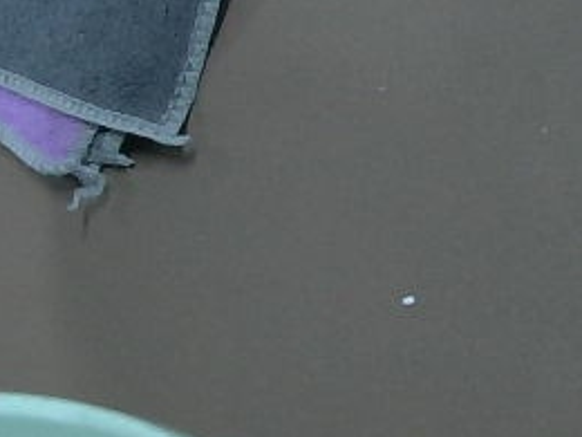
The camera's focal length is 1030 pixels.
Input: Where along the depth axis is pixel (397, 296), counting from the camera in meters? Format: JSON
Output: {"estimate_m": 0.283}
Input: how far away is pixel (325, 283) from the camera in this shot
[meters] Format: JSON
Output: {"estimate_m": 0.292}
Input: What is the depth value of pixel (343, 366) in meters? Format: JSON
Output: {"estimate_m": 0.287}
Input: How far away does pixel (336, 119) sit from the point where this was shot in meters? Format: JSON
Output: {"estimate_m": 0.296}
